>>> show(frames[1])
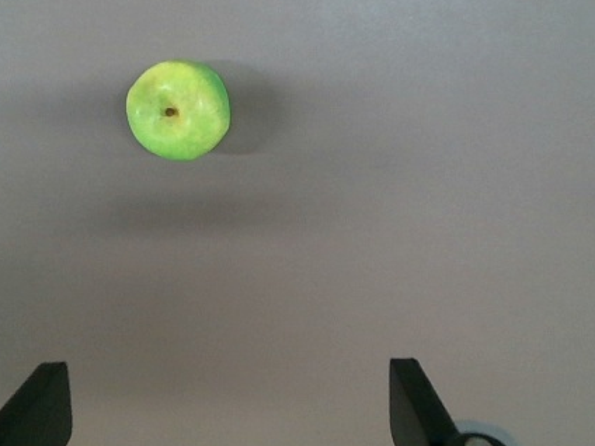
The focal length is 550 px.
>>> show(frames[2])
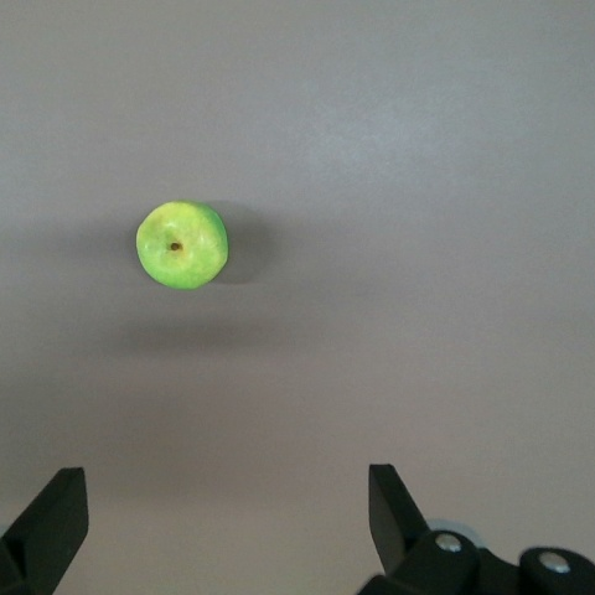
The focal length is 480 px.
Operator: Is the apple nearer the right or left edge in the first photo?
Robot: Left
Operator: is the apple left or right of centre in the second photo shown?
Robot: Left
